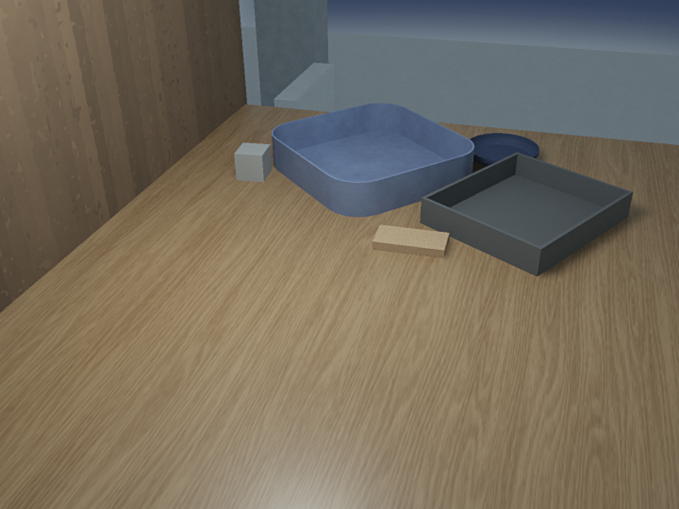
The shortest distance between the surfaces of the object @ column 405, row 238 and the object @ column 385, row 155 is 6 cm.
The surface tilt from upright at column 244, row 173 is 0°.
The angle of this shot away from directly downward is 59°.
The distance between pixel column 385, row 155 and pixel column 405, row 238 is 35 cm.
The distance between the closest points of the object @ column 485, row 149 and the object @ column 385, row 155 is 2 cm.
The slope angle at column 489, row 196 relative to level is 0°.
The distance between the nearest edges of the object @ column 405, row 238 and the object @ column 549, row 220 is 1 cm.
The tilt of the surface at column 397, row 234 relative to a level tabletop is 0°.
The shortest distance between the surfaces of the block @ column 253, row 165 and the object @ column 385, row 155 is 1 cm.
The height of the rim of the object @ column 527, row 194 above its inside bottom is 4 cm.
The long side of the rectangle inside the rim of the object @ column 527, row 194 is 25 cm.
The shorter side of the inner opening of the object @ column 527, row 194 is 22 cm.
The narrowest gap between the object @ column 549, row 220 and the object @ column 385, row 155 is 3 cm.
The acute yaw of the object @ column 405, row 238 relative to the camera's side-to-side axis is 15°.
